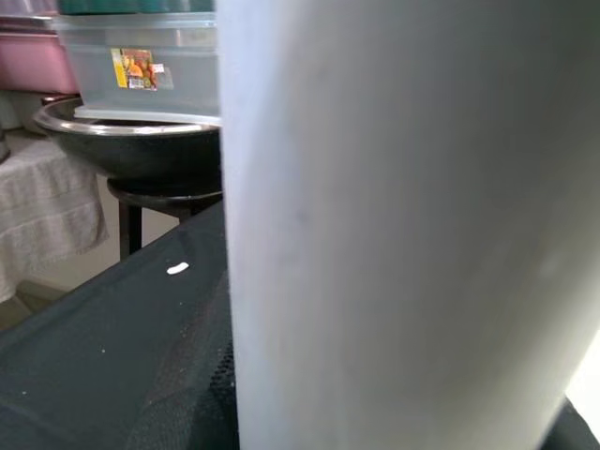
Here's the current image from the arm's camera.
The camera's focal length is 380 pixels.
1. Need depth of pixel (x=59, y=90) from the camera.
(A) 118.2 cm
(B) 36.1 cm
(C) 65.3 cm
(C) 65.3 cm
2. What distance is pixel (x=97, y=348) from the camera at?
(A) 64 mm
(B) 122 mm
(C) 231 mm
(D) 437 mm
(C) 231 mm
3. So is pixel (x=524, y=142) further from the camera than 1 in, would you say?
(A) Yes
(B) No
(A) Yes
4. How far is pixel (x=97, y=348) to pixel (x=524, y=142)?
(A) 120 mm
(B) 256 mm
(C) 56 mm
(B) 256 mm
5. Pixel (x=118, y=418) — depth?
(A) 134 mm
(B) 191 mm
(B) 191 mm
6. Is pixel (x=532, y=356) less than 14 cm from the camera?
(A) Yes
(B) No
(A) Yes
